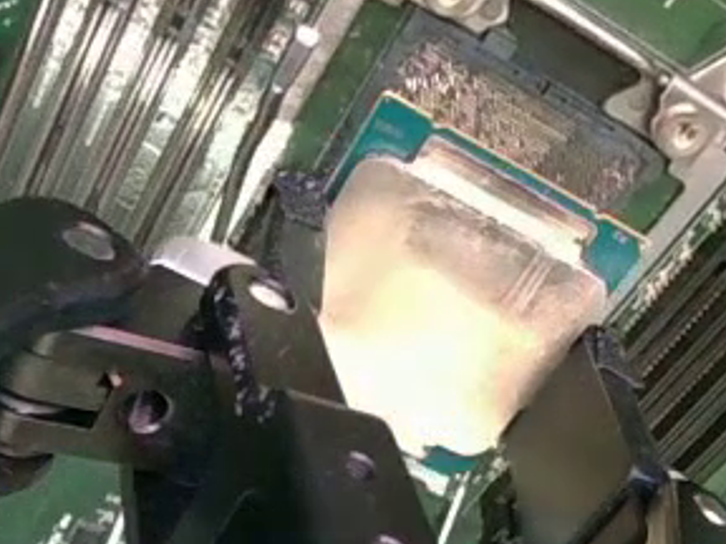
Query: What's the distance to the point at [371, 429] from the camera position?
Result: ~94mm
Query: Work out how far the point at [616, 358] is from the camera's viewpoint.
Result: ~146mm
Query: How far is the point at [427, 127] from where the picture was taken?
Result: ~138mm
